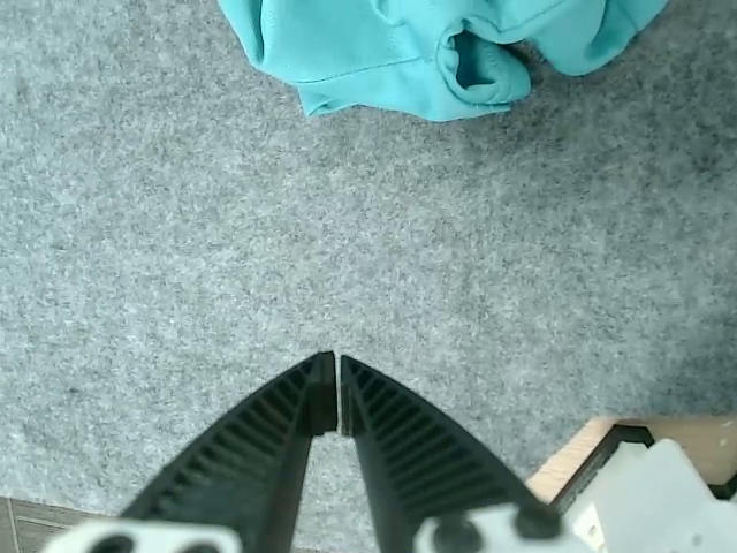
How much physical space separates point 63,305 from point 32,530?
1353mm

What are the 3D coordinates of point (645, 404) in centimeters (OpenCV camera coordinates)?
(11.6, 5.3, 21.6)

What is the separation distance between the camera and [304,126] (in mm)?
230

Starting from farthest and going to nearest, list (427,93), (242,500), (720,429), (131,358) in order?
(131,358)
(720,429)
(427,93)
(242,500)

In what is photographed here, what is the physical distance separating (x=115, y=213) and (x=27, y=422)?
0.144 metres

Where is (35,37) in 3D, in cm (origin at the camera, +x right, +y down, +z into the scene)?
(-16.2, -11.7, 25.3)

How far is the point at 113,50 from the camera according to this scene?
0.245m

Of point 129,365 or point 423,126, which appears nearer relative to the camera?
point 423,126

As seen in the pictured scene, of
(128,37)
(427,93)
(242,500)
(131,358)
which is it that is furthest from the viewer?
(131,358)

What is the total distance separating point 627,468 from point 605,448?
2.0cm

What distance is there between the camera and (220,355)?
0.264 metres

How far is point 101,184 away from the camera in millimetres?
261

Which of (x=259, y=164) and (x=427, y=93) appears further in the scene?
(x=259, y=164)

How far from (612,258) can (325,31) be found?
0.142 metres

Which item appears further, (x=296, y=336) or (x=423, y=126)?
(x=296, y=336)

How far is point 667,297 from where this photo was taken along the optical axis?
0.684ft

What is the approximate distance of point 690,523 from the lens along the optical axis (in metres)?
0.153

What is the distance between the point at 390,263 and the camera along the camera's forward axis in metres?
0.233

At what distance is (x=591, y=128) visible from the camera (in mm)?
203

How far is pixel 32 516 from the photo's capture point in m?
1.277

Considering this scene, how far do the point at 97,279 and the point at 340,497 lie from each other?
16.9 centimetres

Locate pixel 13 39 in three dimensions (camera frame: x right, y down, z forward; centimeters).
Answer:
(-17.5, -11.8, 25.6)

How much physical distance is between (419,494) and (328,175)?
0.170 metres
